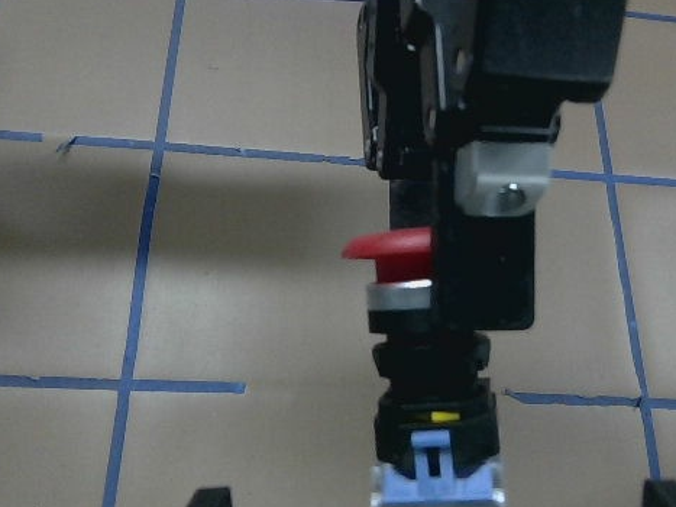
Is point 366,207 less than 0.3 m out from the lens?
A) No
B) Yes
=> A) No
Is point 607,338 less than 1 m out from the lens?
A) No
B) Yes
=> B) Yes
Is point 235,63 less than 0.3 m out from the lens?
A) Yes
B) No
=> B) No
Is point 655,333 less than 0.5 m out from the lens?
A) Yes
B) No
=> B) No
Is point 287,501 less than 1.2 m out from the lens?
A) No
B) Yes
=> B) Yes
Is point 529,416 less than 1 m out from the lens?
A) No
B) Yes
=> B) Yes
